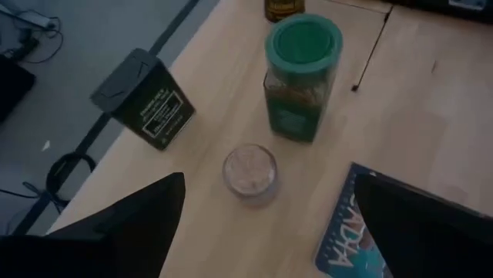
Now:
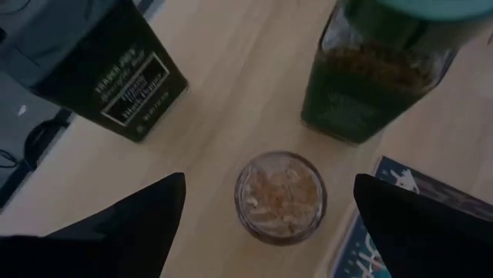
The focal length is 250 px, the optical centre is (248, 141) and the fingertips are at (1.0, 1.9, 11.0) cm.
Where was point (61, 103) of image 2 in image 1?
[123, 122]
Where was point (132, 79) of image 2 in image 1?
[160, 107]
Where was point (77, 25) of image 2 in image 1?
[134, 79]
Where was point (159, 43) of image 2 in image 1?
[177, 85]
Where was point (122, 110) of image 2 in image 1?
[154, 127]
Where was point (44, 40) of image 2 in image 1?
[116, 87]
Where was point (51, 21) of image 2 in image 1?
[119, 77]
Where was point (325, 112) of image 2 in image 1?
[280, 122]
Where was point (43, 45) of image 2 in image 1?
[116, 90]
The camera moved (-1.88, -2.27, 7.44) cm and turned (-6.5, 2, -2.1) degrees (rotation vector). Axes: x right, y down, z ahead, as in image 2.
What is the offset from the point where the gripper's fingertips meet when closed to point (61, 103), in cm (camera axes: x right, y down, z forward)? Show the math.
Same point in image 1: (123, 122)
Lens distortion: small
Without the rotation = (123, 122) rotated by (6.5, -2, 2.1) degrees = (111, 88)
Parallax in x = 111 - 61 = 50 px
Pixels from centre = 111 - 248 = -137 px
Depth = (focal length × move right - pixels from centre × move ahead) / parallax = (250 × (-1.88) - (-137) × 7.44) / 50 = (-470 - (-1019.28)) / 50 = 549.28 / 50 = 11.0 cm
Right of the camera = (x - centre x) × depth / focal length = (61 - 248) × 11.0 / 250 = -8.2 cm
Down from the camera = (y - centre y) × depth / focal length = (103 - 141) × 11.0 / 250 = -1.7 cm
Offset = (right, down, depth) - fingertips = (-8.2, -1.7, 11.0) - (1.0, 1.9, 11.0) = (-9.2, -3.6, 0.0) cm
If I closed now, would that point be between the fingertips? no
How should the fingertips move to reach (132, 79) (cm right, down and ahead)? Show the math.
Same point in image 1: (160, 107)
Lens distortion: small, but the parallax is too slight for a reliable depth
Depth ≈ 13.2 cm
Right of the camera = (x - centre x) × depth / focal length = (132 - 248) × 13.2 / 250 = -6.1 cm
Down from the camera = (y - centre y) × depth / focal length = (79 - 141) × 13.2 / 250 = -3.3 cm
Offset = (right, down, depth) - fingertips = (-6.1, -3.3, 13.2) - (1.0, 1.9, 11.0) = (-7.1, -5.2, 2.2) cm
If I closed now, would that point be between the fingertips? no
